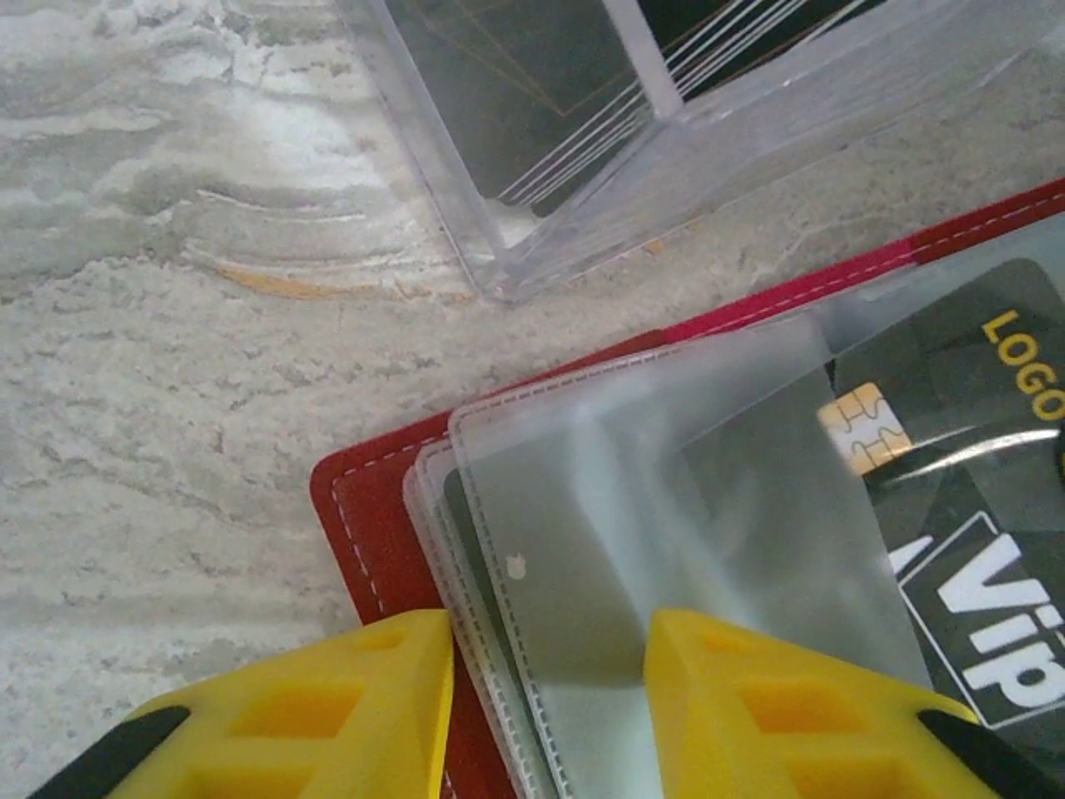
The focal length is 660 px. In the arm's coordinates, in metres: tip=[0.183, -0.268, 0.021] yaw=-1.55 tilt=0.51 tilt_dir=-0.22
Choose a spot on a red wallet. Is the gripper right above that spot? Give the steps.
Red wallet: pixel (356, 486)
Spot straight below the gripper: (549, 644)
Offset right in the picture ≈ -0.028 m
Offset up in the picture ≈ 0.023 m
Picture right, in the arm's axes = (cos(yaw), sin(yaw)) = (cos(-1.55), sin(-1.55)) = (0.021, -1.000)
Picture up, in the arm's axes = (-sin(yaw), cos(yaw)) = (1.000, 0.021)
Move = offset right · picture right + offset up · picture up = -0.028 · (0.021, -1.000) + 0.023 · (1.000, 0.021) = (0.022, 0.028) m
Goal = tip + move = (0.183, -0.268) + (0.022, 0.028) = (0.205, -0.240) m
Distance to move = √(0.022² + 0.028²) = 0.036 m
Lined up (within 0.02 m)? 0.036 ≥ 0.02, so no
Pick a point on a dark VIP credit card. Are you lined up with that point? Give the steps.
Dark VIP credit card: pixel (949, 411)
Spot straight below the gripper: (549, 644)
Offset right in the picture ≈ 0.057 m
Offset up in the picture ≈ 0.033 m
Picture right, in the arm's axes = (cos(yaw), sin(yaw)) = (cos(-1.55), sin(-1.55)) = (0.021, -1.000)
Picture up, in the arm's axes = (-sin(yaw), cos(yaw)) = (1.000, 0.021)
Move = offset right · picture right + offset up · picture up = 0.057 · (0.021, -1.000) + 0.033 · (1.000, 0.021) = (0.034, -0.056) m
Goal = tip + move = (0.183, -0.268) + (0.034, -0.056) = (0.217, -0.324) m
Distance to move = √(0.034² + (-0.056)²) = 0.066 m
Lined up (within 0.02 m)? 0.066 ≥ 0.02, so no
